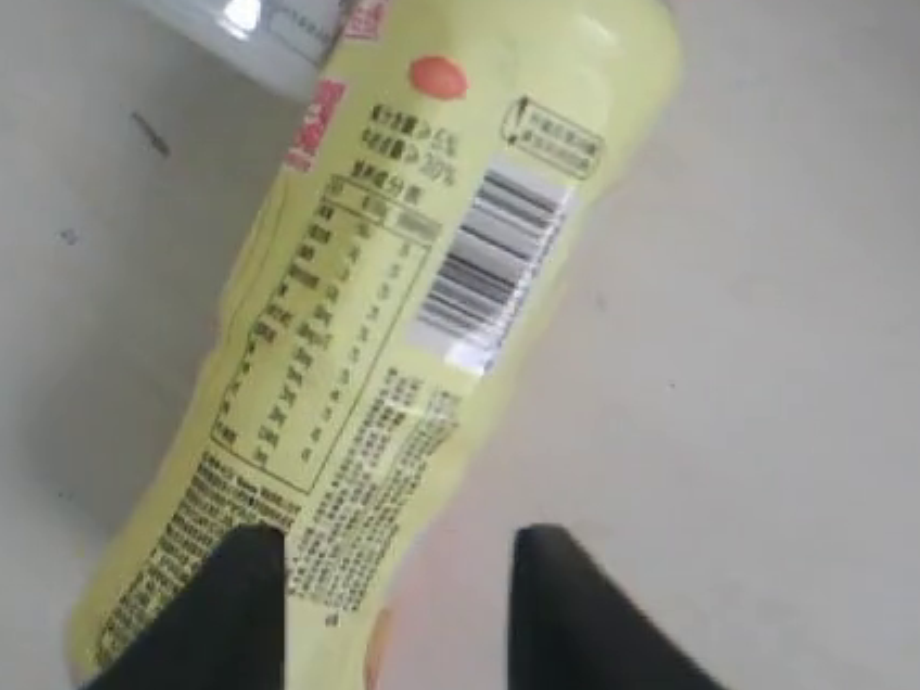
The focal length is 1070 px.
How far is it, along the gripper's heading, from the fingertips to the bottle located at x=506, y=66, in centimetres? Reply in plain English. Looking down the gripper's axis, the fingertips are behind the bottle located at x=506, y=66 by 8.9 centimetres.
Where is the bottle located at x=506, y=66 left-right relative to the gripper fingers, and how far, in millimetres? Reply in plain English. For the fingers to line up with the bottle located at x=506, y=66, the hand should shift 19 millimetres to the right.
